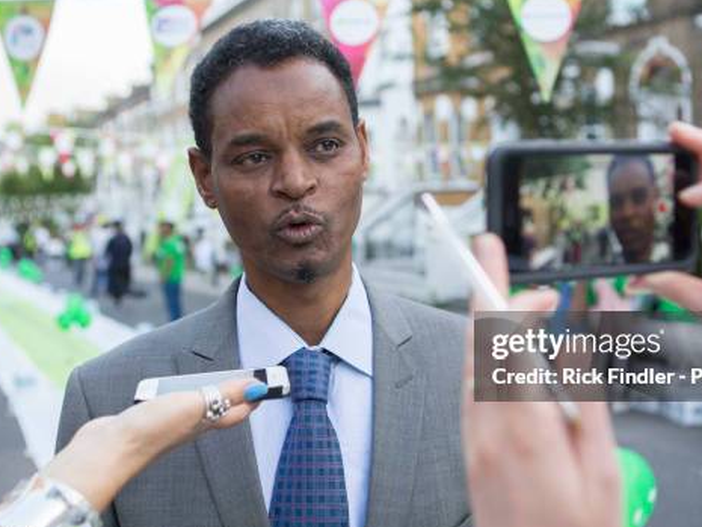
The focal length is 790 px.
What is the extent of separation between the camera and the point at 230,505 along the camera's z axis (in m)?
1.62

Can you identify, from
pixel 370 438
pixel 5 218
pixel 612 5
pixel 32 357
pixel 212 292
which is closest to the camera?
pixel 370 438

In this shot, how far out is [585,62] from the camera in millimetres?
14855

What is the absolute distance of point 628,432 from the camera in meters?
7.51

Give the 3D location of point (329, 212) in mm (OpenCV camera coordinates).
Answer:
(-47, -116, 1788)

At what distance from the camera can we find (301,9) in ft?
90.7

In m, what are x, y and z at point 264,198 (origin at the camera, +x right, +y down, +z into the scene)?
(-0.19, -0.14, 1.77)

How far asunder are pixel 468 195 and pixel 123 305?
31.0 feet

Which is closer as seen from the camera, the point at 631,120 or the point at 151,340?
the point at 151,340

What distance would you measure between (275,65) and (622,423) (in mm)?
7022

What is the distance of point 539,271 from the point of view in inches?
43.1

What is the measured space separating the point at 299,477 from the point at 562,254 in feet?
2.61

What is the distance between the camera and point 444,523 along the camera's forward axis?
5.57 feet

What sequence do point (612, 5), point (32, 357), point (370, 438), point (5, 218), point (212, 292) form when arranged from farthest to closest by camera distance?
point (5, 218)
point (212, 292)
point (612, 5)
point (32, 357)
point (370, 438)

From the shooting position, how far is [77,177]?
56.2 m

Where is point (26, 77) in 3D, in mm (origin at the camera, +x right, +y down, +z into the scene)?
(-2335, -1339, 5805)

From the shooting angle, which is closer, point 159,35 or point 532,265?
point 532,265

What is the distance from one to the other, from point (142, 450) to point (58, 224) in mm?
54218

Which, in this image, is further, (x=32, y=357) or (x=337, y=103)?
(x=32, y=357)

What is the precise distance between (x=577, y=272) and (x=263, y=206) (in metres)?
0.84

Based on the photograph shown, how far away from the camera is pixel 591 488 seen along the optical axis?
2.41 feet

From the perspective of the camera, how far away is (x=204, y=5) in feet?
19.2

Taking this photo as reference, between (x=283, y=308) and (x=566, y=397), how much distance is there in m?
1.15
